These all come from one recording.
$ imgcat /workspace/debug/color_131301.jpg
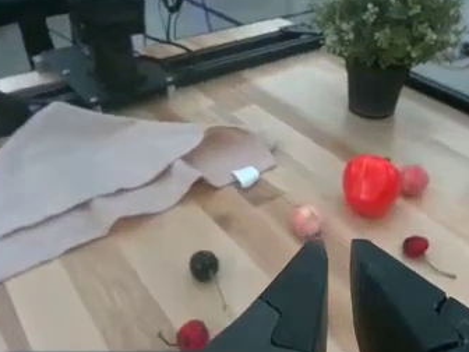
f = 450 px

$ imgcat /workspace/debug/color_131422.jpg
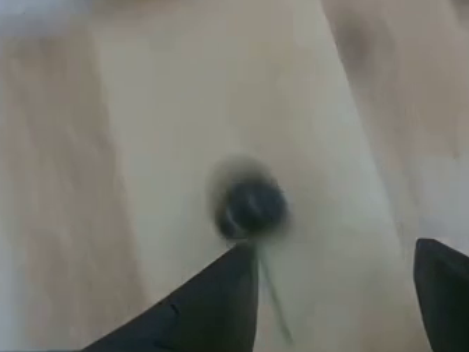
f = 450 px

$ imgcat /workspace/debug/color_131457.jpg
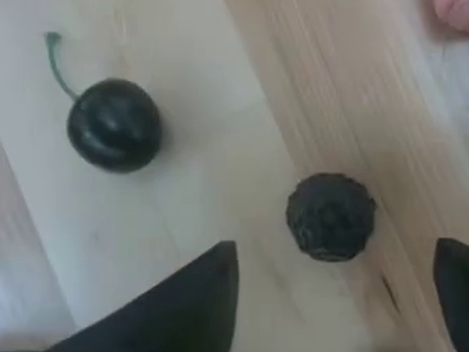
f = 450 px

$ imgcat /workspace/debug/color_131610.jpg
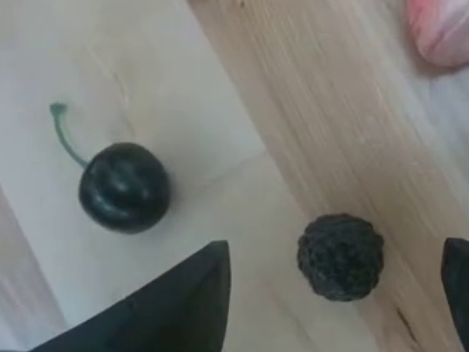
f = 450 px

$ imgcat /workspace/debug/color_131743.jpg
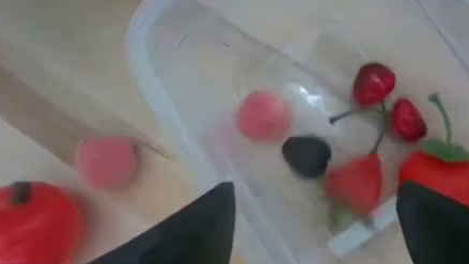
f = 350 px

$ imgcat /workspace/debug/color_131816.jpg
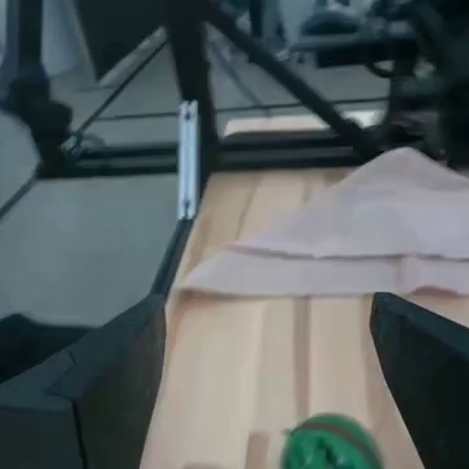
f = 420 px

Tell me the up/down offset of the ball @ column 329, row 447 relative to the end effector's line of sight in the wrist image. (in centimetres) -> Down 14 cm
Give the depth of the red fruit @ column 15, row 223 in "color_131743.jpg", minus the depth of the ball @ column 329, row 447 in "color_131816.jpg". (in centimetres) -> -7 cm
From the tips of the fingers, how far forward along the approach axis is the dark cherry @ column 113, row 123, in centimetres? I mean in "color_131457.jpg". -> 2 cm
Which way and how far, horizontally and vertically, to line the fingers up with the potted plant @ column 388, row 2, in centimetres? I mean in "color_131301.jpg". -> Right 9 cm, then up 6 cm
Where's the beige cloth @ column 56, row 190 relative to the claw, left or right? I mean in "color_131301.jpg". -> Left
